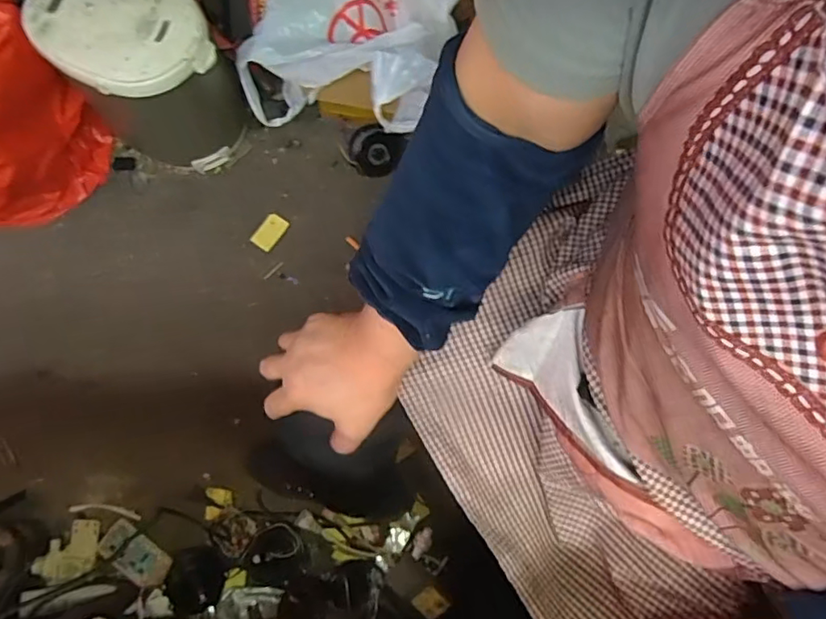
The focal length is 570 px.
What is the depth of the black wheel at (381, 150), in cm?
111.7
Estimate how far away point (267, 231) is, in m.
1.115
